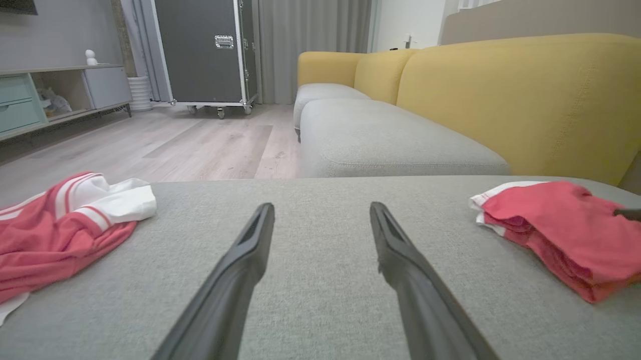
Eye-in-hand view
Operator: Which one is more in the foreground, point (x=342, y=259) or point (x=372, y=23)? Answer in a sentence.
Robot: In the comparison between point (x=342, y=259) and point (x=372, y=23), the closer to the camera is point (x=342, y=259).
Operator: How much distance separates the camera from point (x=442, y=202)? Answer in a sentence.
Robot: Looking through the camera, point (x=442, y=202) is about 35cm away.
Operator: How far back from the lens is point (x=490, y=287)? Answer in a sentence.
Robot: Along the camera's viewing axis, point (x=490, y=287) is 22cm out.
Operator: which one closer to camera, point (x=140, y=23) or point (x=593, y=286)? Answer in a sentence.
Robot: In this photo, of point (x=140, y=23) and point (x=593, y=286), the one closer to the camera is point (x=593, y=286).
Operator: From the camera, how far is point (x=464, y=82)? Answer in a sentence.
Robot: Point (x=464, y=82) has a depth from the camera of 95cm.
